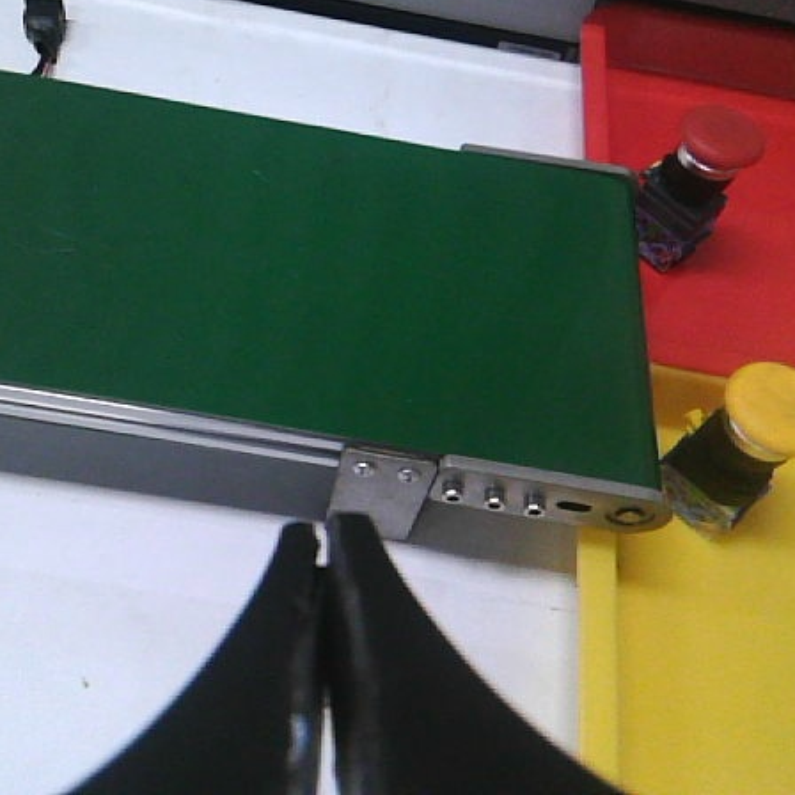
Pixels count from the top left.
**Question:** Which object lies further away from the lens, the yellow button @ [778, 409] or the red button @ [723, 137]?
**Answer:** red button

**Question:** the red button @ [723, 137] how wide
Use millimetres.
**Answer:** 36

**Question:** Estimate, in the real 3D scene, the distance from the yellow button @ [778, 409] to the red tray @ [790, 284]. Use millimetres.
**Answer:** 165

